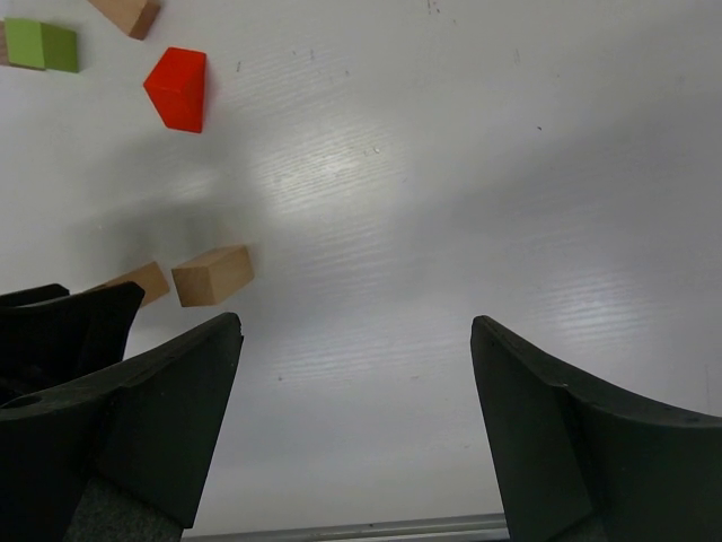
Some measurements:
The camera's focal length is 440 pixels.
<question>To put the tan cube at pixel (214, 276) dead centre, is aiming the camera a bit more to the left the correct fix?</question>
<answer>yes</answer>
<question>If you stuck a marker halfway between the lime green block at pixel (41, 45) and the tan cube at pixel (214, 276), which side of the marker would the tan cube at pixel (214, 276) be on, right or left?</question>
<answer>right</answer>
